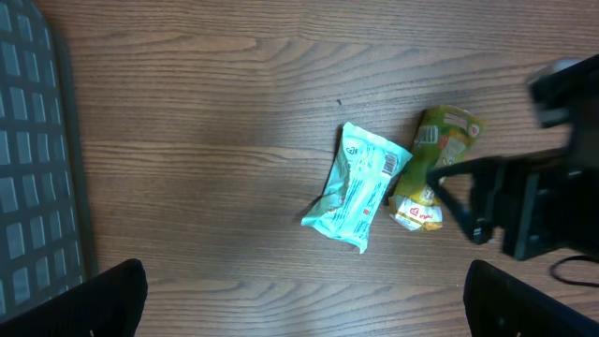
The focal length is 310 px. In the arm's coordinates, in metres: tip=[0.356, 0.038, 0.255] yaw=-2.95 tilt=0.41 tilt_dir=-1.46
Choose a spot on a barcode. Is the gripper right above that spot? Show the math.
Barcode: at (427, 137)
Spot straight below the gripper: (292, 186)
Offset right in the image ≈ 0.146 m
Offset up in the image ≈ 0.057 m
Image right, in the arm's axes = (cos(yaw), sin(yaw)) = (cos(-2.95), sin(-2.95)) = (-0.982, -0.190)
Image up, in the arm's axes = (-sin(yaw), cos(yaw)) = (0.190, -0.982)
Move = offset right × image right + offset up × image up = 0.146 × (-0.982, -0.190) + 0.057 × (0.190, -0.982) = (-0.133, -0.084) m
Goal = tip + move = (0.356, 0.038) + (-0.133, -0.084) = (0.223, -0.046) m
Length of the move = √((-0.133)² + (-0.084)²) = 0.157 m
Lined up (within 0.02 m)? 0.157 ≥ 0.02, so no
